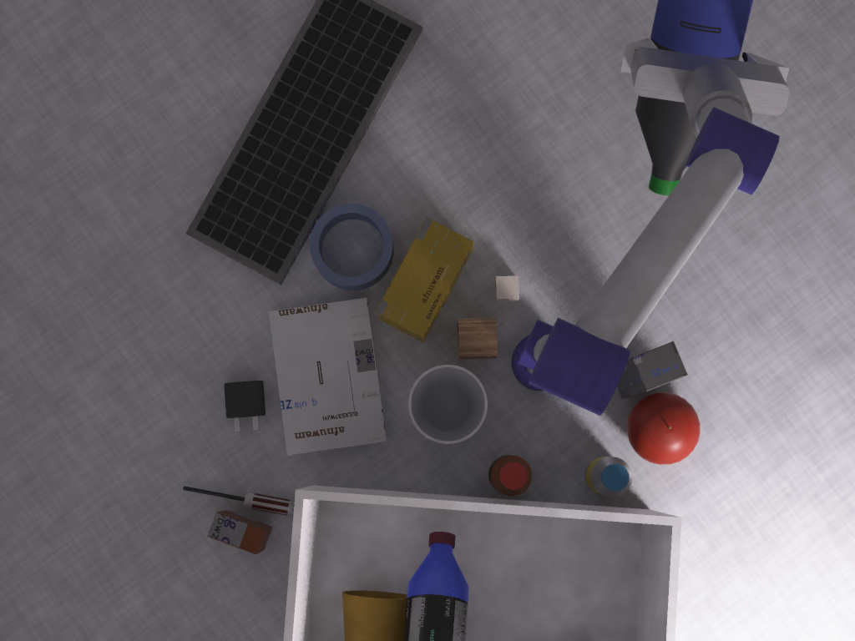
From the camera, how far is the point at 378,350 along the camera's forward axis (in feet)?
5.65

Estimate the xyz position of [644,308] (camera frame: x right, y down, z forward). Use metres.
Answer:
(0.158, -0.009, 1.046)

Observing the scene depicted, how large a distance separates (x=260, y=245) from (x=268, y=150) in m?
0.12

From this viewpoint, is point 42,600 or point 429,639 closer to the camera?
point 429,639

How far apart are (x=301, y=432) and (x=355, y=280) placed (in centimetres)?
19.1

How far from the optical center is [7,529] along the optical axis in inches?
67.14

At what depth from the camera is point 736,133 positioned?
1121 millimetres

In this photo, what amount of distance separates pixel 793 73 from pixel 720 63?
0.49 m

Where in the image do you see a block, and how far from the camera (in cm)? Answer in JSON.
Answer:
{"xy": [507, 288], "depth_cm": 170.2}

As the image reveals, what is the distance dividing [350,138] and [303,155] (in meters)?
0.06

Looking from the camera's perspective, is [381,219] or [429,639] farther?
[381,219]

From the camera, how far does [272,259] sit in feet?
5.63

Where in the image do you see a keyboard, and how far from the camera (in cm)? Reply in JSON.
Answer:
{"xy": [304, 133], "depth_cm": 173.1}

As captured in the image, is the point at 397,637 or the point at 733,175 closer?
the point at 733,175

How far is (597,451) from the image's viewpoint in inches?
67.32

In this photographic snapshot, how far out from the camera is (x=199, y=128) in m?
1.75

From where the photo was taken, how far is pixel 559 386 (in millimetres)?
1013

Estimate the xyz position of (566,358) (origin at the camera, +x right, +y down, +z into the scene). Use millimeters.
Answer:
(97, 27, 1005)

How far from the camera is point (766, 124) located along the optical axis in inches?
68.73
